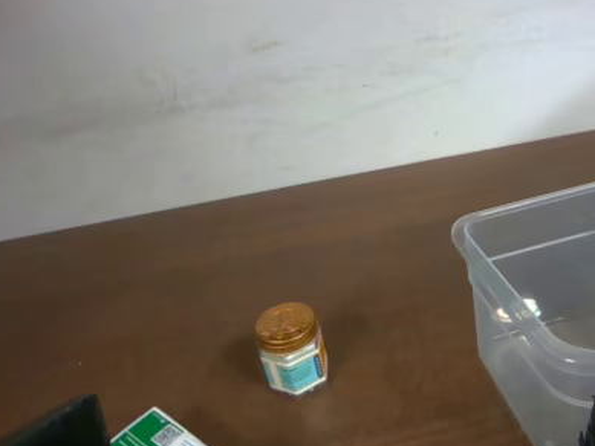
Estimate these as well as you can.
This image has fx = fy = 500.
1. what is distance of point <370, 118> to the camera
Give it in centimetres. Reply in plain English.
Around 60.1 cm.
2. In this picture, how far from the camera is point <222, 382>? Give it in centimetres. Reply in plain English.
Close to 36.2 cm.
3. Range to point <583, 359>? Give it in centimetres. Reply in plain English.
About 18.8 cm.
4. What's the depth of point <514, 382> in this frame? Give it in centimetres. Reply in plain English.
Estimated at 26.5 cm.
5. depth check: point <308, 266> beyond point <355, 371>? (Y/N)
Y.
